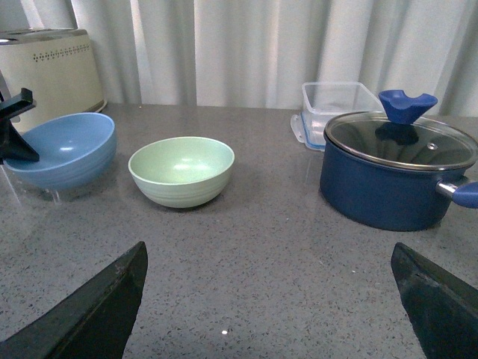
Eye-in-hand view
How should the gripper move sideways to get away from the green bowl at (180, 172): to the left or to the right?
Answer: right
Pick the green bowl at (180, 172) as your reference: is the blue bowl at (75, 145) to the left or to the right in the frame?
Answer: left
